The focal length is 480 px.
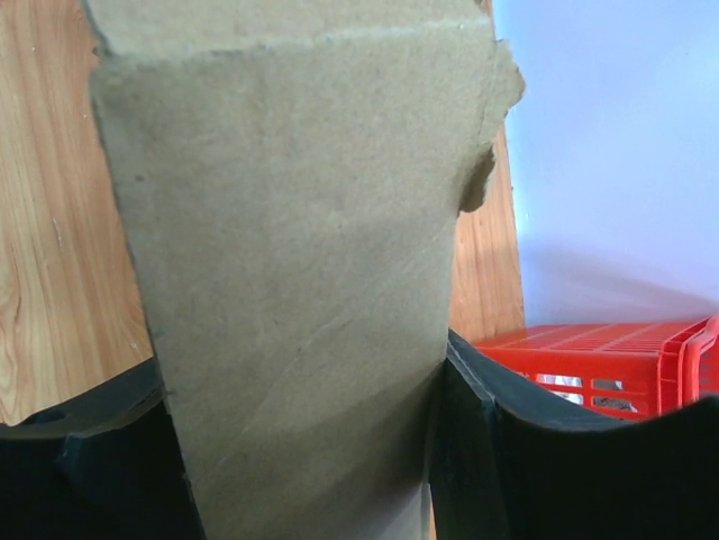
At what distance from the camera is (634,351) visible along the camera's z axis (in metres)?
0.42

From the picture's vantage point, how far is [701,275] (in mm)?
609

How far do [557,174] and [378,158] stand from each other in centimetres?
68.0

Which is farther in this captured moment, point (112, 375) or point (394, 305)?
point (112, 375)

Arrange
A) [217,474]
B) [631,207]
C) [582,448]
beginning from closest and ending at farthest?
[582,448] < [217,474] < [631,207]

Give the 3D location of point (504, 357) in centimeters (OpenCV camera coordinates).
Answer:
(14.7, 8.9, 50.4)

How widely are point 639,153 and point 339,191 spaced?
0.66 meters

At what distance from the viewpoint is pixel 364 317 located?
0.264 ft

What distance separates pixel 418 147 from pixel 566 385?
438 mm

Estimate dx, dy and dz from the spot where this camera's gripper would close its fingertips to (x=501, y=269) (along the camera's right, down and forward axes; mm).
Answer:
(210, -18, 527)

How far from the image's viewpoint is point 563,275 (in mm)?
711

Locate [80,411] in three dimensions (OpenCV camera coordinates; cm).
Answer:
(-4.3, 2.2, 7.1)

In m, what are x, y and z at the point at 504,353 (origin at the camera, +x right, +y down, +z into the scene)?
(0.147, 0.085, 0.505)

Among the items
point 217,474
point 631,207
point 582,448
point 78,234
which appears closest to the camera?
point 582,448

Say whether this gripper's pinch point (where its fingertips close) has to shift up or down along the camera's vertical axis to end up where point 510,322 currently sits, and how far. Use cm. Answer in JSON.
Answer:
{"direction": "down", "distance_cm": 5.7}

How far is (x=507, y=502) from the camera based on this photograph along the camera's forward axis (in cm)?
6.9

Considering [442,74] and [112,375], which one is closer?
[442,74]

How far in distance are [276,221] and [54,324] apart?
10.37 inches

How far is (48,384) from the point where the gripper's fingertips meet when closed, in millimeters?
203

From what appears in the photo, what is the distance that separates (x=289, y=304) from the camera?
7.0 cm

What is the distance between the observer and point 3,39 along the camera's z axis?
244 millimetres

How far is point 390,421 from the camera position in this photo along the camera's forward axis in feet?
0.32

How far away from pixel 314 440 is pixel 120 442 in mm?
33

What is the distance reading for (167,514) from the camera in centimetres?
8.2

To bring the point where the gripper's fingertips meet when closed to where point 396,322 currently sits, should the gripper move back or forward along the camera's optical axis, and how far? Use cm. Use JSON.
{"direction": "back", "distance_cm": 6.2}

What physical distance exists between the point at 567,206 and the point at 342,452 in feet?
2.20

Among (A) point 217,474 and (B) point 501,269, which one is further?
(B) point 501,269
